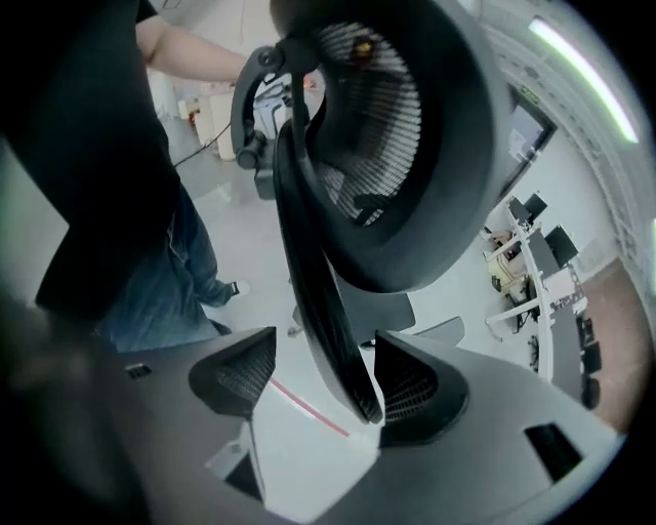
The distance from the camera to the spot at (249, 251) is 116.2 centimeters.
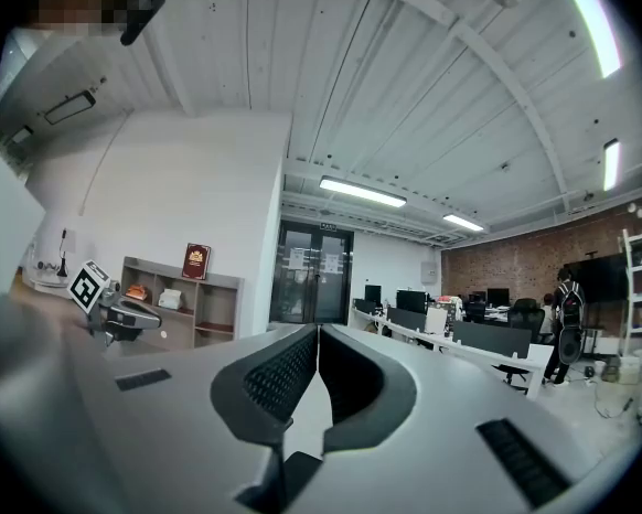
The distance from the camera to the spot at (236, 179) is 111.8 centimeters.
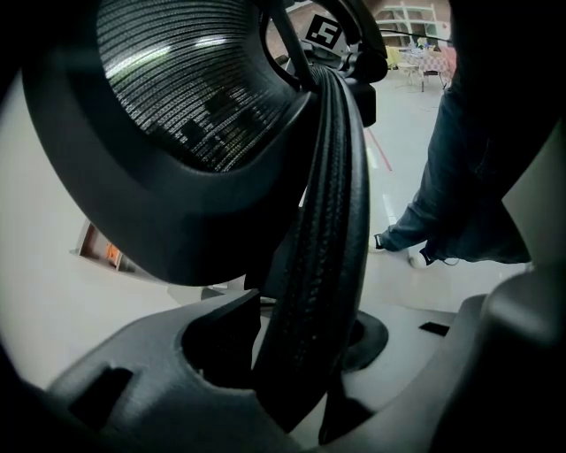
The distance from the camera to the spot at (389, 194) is 98.0 centimeters.
